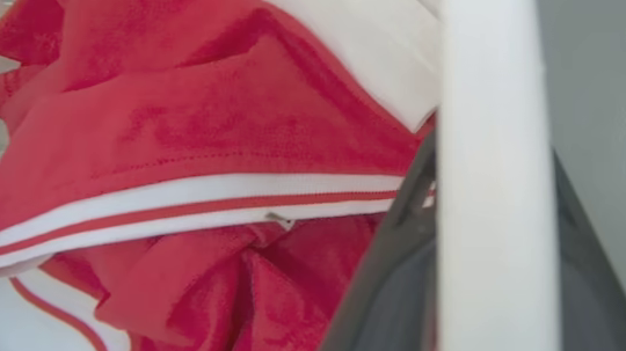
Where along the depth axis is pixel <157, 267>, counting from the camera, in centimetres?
17.5 cm
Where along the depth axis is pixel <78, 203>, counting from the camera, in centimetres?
17.1 cm
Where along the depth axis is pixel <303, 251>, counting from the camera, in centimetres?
18.1 cm
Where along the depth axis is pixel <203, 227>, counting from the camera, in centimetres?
16.9 cm
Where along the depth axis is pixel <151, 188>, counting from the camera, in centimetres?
16.7 cm
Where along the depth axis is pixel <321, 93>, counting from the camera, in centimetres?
17.2 cm
